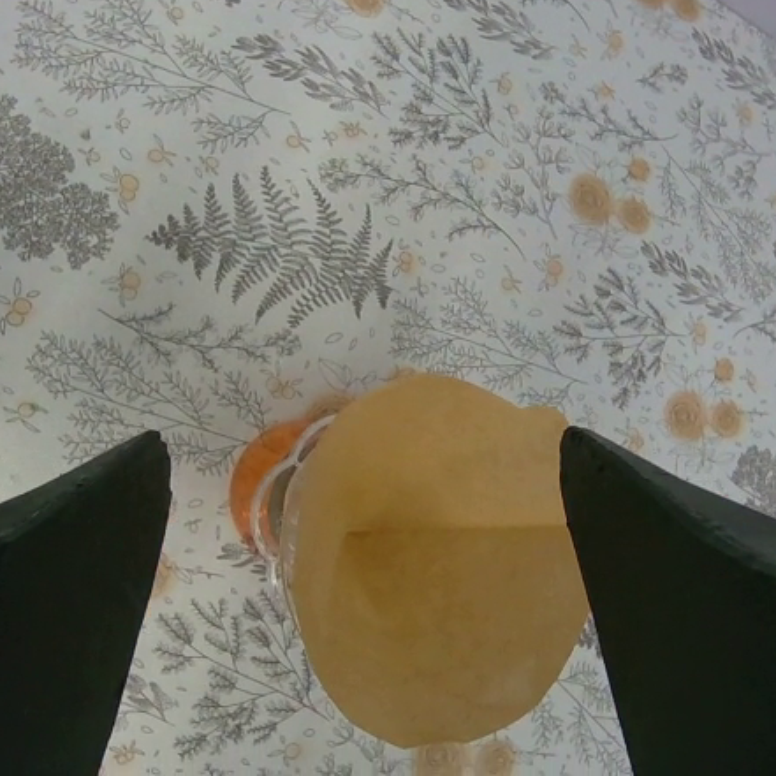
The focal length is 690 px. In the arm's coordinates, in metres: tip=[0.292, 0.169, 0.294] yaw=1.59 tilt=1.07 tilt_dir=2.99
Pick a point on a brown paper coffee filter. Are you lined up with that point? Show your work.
Brown paper coffee filter: pixel (439, 595)
Where the gripper would land, going straight down: (307, 460)
Gap right in the picture ≈ 0.059 m
Gap up in the picture ≈ -0.047 m
Picture right, in the arm's axes = (cos(yaw), sin(yaw)) = (cos(1.59), sin(1.59)) = (-0.019, 1.000)
Picture up, in the arm's axes = (-sin(yaw), cos(yaw)) = (-1.000, -0.019)
Move = gap right * picture right + gap up * picture up = 0.059 * (-0.019, 1.000) + (-0.047) * (-1.000, -0.019) = (0.046, 0.060) m
New position = tip + move = (0.292, 0.169) + (0.046, 0.060) = (0.338, 0.229) m
Length of the move = sqrt(0.046^2 + 0.060^2) = 0.076 m
Lined up (within 0.02 m)? 0.076 >= 0.02, so no
